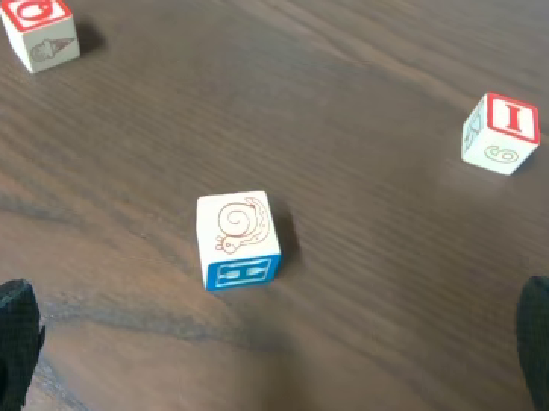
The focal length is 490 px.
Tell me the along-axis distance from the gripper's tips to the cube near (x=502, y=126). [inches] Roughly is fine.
7 inches more.
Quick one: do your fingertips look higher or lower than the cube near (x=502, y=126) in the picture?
In the picture, the fingertips appear lower than the cube near (x=502, y=126).
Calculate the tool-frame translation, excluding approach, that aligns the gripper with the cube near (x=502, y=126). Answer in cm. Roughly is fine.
The gripper should go 12 centimetres right and 3 centimetres down.
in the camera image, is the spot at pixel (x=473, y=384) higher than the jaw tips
No.
